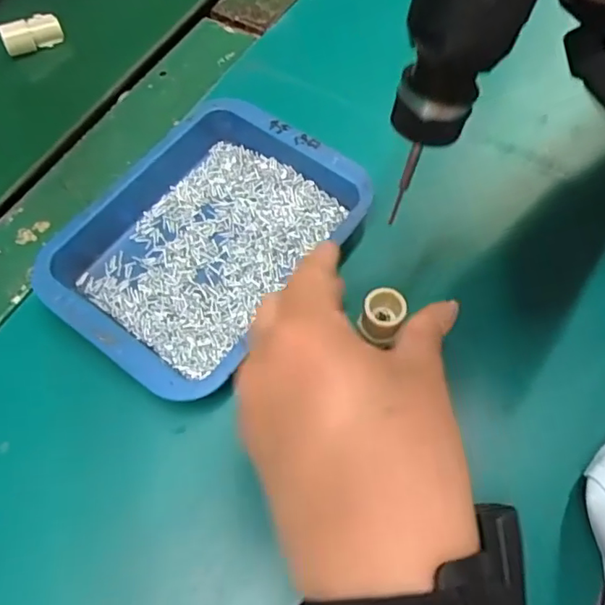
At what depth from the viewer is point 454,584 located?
0.494 ft

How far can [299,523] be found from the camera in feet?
0.560

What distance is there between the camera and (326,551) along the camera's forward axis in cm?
16.2

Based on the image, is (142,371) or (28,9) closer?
(142,371)

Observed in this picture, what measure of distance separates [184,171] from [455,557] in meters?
0.251

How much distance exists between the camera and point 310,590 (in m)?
0.163

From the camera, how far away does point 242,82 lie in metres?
0.363

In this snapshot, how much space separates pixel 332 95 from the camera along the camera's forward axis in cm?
35.8

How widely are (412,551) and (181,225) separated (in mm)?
213

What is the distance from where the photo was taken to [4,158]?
41.2cm

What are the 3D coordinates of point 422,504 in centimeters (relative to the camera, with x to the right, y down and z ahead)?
(3.5, 5.9, 16.1)

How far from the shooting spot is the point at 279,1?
1.282ft

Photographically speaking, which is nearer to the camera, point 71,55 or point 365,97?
point 365,97

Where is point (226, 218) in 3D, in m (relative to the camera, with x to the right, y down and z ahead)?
(-0.043, -0.047, 0.308)

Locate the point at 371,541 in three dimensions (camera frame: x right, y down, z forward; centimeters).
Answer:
(2.0, 6.8, 15.8)

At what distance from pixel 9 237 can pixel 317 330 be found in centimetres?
21.5

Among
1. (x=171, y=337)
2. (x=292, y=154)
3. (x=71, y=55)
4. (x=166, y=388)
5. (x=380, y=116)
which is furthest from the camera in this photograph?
(x=71, y=55)

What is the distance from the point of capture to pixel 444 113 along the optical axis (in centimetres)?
17.4

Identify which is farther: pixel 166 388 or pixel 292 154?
pixel 292 154

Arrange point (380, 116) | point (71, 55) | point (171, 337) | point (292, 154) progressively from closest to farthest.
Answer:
point (171, 337) < point (292, 154) < point (380, 116) < point (71, 55)

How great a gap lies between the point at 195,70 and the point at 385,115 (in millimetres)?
129

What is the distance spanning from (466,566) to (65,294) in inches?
8.31

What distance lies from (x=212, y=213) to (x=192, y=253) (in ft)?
0.090
